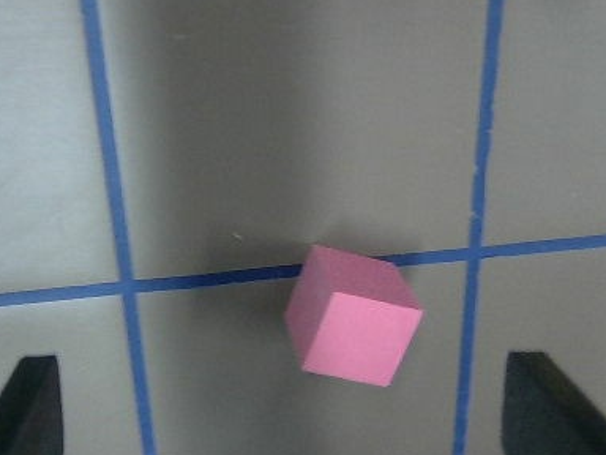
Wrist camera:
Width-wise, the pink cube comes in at 8.3 centimeters.
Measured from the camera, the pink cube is 44.3 centimeters away.
